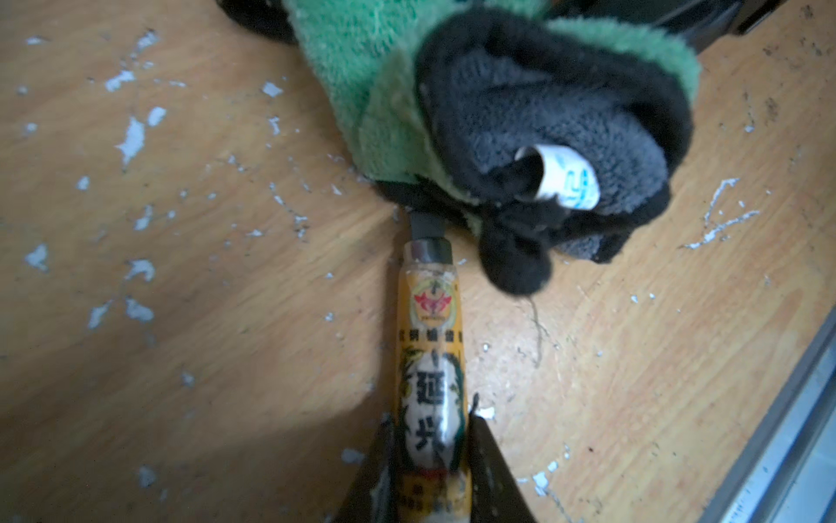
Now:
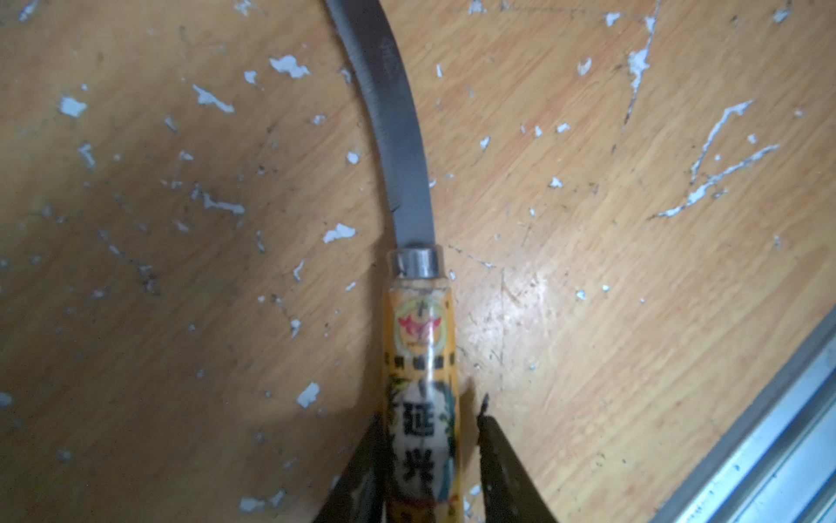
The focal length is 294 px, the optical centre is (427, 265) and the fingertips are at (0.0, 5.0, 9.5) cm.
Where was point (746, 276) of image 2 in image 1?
[750, 304]
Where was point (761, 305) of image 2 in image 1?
[763, 329]
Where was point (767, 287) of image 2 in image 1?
[766, 315]
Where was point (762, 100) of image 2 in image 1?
[744, 179]
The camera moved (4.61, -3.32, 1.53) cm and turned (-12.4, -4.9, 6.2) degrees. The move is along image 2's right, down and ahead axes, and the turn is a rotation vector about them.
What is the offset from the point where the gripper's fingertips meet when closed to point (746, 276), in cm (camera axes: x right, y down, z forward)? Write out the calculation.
In image 1: (750, 304)
Lens distortion: small
With the camera's turn undone = (750, 304) rotated by (12.4, 4.9, -6.2) degrees = (813, 200)
Shift in y = 200 - 276 = -76 px
Pixels from centre = 200 - 265 = -65 px
Depth = (focal length * move down - pixels from centre * move ahead) / shift = (294 * (-3.32) - (-65) * 1.53) / (-76) = (-976.08 - (-99.45)) / (-76) = -876.63 / (-76) = 11.5 cm
Right of the camera = (x - centre x) * depth / focal length = (746 - 427) * 11.5 / 294 = 12.5 cm
Down from the camera = (y - centre y) * depth / focal length = (276 - 265) * 11.5 / 294 = 0.4 cm
Offset = (right, down, depth) - fingertips = (12.5, 0.4, 11.5) - (0.0, 5.0, 9.5) = (12.5, -4.6, 2.0) cm
Would closing now pinch that exact spot? no
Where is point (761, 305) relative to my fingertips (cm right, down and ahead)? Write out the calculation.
In image 1: (763, 329)
Lens distortion: small
With the camera's turn undone = (763, 329) rotated by (12.4, 4.9, -6.2) degrees = (825, 226)
Shift in y = 226 - 305 = -79 px
Pixels from centre = 226 - 265 = -39 px
Depth = (focal length * move down - pixels from centre * move ahead) / shift = (294 * (-3.32) - (-39) * 1.53) / (-79) = (-976.08 - (-59.67)) / (-79) = -916.41 / (-79) = 11.6 cm
Right of the camera = (x - centre x) * depth / focal length = (761 - 427) * 11.6 / 294 = 13.2 cm
Down from the camera = (y - centre y) * depth / focal length = (305 - 265) * 11.6 / 294 = 1.6 cm
Offset = (right, down, depth) - fingertips = (13.2, 1.6, 11.6) - (0.0, 5.0, 9.5) = (13.2, -3.4, 2.1) cm
Would closing now pinch that exact spot? no
